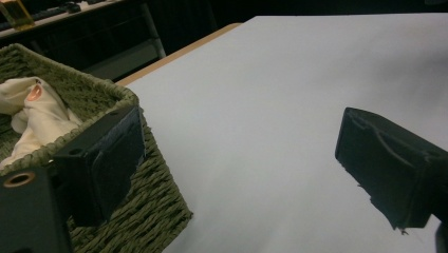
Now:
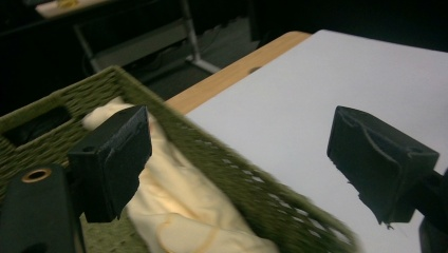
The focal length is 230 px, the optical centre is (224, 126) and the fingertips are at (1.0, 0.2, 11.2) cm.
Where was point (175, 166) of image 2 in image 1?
[57, 120]
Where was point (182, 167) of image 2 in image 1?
[65, 120]
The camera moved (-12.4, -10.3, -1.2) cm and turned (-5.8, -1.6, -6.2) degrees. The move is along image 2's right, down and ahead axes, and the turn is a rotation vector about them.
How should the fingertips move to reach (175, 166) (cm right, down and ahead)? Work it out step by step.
Same point in image 1: (57, 120)
Lens distortion: small
With the camera's turn undone = (57, 120) rotated by (5.8, 1.6, 6.2) degrees = (68, 79)
Disparity in x = 68 - 175 = -107 px
Pixels from centre = 68 - 224 = -156 px
Depth = (focal length * move right - pixels from centre * move ahead) / disparity = (230 * (-12.4) - (-156) * (-1.2)) / (-107) = (-2852 - 187.2) / (-107) = -3039.2 / (-107) = 28.4 cm
Right of the camera ≈ -5.9 cm
Down from the camera ≈ 4.9 cm
Offset = (right, down, depth) - fingertips = (-5.9, 4.9, 28.4) - (1.0, 0.2, 11.2) = (-6.9, 4.7, 17.2) cm
Would the fingertips close on that exact spot? no
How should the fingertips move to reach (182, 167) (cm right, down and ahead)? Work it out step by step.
Same point in image 1: (65, 120)
Lens distortion: small
With the camera's turn undone = (65, 120) rotated by (5.8, 1.6, 6.2) degrees = (75, 80)
Disparity in x = 75 - 182 = -107 px
Pixels from centre = 75 - 224 = -149 px
Depth = (focal length * move right - pixels from centre * move ahead) / disparity = (230 * (-12.4) - (-149) * (-1.2)) / (-107) = (-2852 - 178.8) / (-107) = -3030.8 / (-107) = 28.3 cm
Right of the camera = (x - centre x) * depth / focal length = (182 - 224) * 28.3 / 230 = -5.2 cm
Down from the camera = (y - centre y) * depth / focal length = (167 - 126) * 28.3 / 230 = 5.0 cm
Offset = (right, down, depth) - fingertips = (-5.2, 5.0, 28.3) - (1.0, 0.2, 11.2) = (-6.2, 4.8, 17.1) cm
Would the fingertips close on that exact spot? no
